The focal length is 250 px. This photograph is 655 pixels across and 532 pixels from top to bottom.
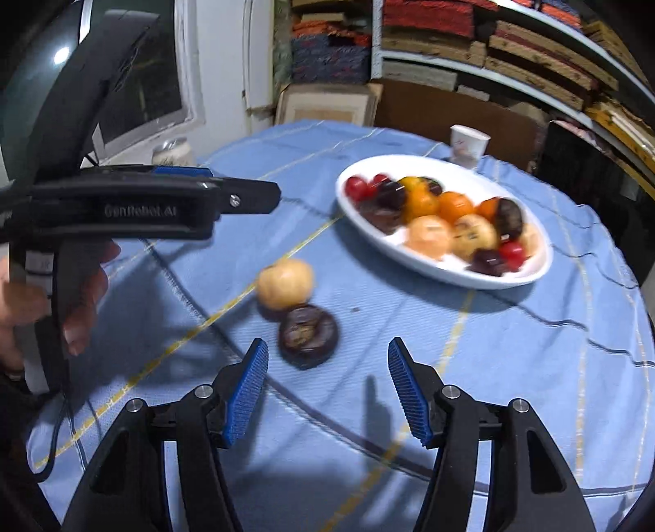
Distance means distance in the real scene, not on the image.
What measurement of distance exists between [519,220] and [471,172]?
161mm

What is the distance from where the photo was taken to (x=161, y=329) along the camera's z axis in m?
0.169

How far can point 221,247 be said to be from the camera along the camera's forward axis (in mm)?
237

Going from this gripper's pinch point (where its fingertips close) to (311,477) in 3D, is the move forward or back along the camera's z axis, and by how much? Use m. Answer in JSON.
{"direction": "back", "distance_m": 0.022}

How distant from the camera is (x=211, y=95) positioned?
981mm

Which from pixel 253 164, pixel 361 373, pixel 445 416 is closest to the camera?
pixel 445 416

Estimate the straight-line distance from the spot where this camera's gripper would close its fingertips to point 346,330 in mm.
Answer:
47

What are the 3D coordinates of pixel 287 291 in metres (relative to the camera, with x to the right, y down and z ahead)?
(-0.027, 0.008, 0.160)

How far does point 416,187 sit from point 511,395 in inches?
8.43

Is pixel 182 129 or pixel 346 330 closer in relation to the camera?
pixel 346 330

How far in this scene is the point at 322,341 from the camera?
14.7cm

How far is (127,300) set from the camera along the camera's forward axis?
0.612 feet

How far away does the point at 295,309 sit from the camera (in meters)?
0.161

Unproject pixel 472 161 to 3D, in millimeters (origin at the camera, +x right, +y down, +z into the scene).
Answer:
(262, -215, 372)

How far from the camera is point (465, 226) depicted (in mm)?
202

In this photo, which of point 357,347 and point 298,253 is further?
point 298,253

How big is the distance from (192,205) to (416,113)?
1.332 m

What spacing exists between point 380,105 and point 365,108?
3.34 inches

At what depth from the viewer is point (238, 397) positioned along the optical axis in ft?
0.246

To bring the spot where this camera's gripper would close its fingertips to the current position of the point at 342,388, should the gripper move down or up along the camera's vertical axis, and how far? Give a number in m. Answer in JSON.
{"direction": "down", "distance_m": 0.031}

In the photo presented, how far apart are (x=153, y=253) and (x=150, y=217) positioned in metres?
0.222

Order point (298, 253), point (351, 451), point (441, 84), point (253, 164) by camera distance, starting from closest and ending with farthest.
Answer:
point (351, 451)
point (298, 253)
point (253, 164)
point (441, 84)

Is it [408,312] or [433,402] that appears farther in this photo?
[408,312]

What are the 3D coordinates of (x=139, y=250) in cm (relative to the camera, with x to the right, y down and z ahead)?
(-22.8, -3.5, 23.9)

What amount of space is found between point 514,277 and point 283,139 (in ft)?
1.670

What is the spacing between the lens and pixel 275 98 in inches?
51.10

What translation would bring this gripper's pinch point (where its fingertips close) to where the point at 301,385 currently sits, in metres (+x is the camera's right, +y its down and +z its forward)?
(-0.019, 0.030, 0.018)
